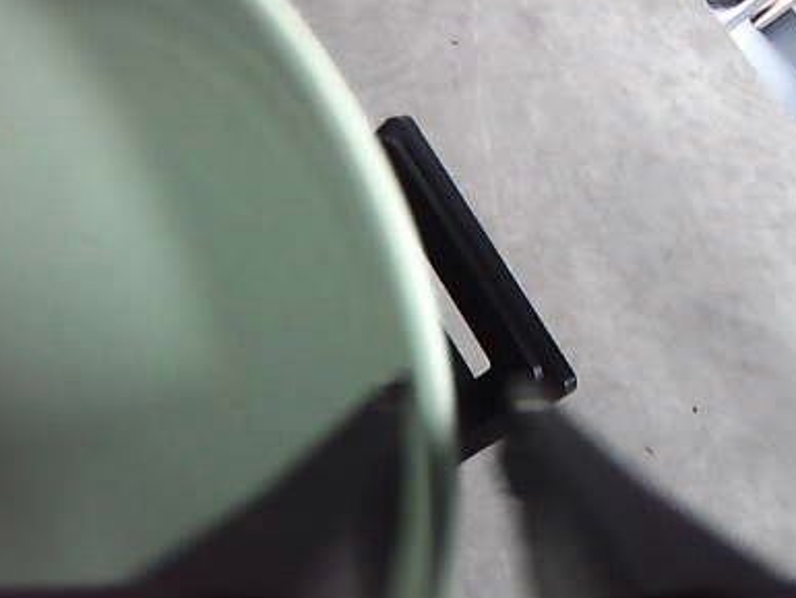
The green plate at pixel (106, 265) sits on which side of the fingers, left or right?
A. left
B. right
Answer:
A
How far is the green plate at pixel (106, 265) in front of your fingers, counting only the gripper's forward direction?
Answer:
2.8 cm
